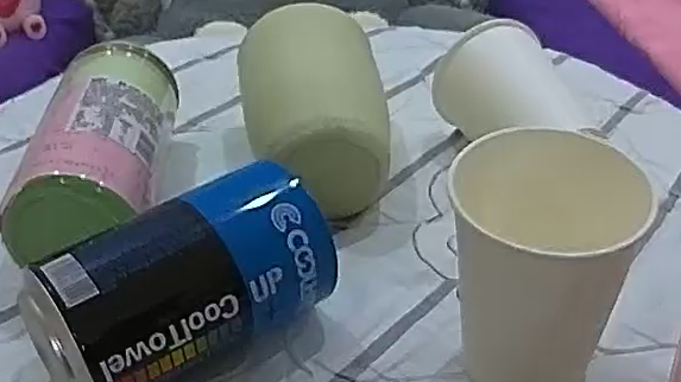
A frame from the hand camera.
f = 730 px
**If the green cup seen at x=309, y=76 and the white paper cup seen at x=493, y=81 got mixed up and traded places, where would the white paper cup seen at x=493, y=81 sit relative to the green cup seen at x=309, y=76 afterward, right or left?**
left

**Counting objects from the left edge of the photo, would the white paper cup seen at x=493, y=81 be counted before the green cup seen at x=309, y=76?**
no

